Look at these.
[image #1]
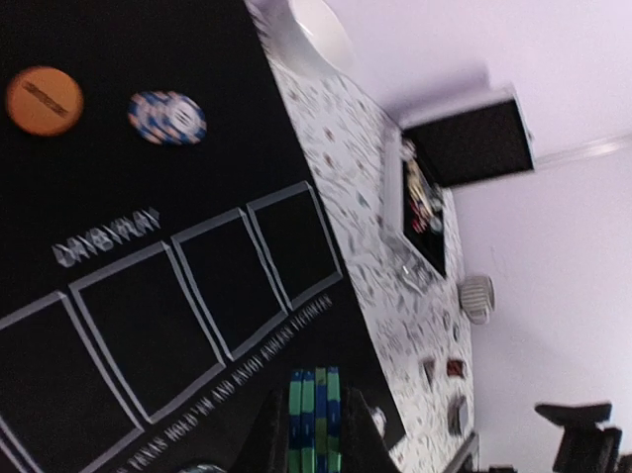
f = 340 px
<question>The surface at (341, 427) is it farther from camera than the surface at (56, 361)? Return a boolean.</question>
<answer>false</answer>
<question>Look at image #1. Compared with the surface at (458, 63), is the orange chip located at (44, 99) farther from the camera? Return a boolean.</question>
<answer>false</answer>
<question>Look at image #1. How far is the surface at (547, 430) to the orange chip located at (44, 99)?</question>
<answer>43.4 inches</answer>
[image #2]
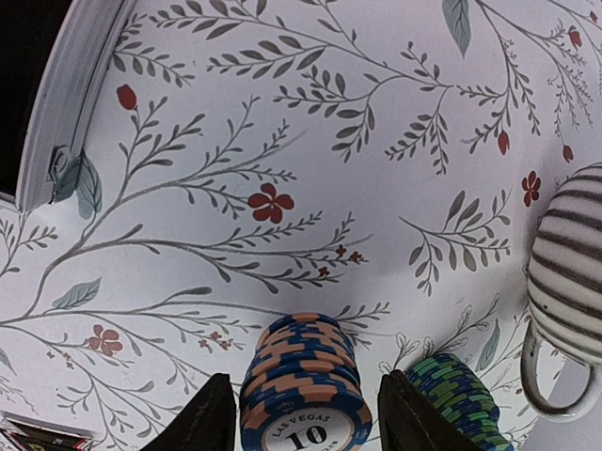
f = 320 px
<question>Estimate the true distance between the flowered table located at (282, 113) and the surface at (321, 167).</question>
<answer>0.9 inches</answer>
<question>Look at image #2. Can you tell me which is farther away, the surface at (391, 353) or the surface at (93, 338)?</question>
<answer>the surface at (391, 353)</answer>
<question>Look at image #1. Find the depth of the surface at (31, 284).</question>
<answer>5.3 inches</answer>
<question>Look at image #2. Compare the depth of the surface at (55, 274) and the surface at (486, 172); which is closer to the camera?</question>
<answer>the surface at (55, 274)</answer>
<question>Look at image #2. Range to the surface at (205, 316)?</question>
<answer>4.5 inches</answer>
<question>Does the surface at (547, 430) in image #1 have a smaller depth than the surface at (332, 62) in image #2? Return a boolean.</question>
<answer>false</answer>
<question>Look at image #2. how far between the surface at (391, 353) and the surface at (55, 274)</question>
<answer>5.8 inches</answer>
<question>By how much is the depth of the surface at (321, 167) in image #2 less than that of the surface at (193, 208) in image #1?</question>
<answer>4.7 inches</answer>
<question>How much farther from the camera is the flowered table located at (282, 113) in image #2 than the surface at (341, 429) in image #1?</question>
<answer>1.3 inches</answer>
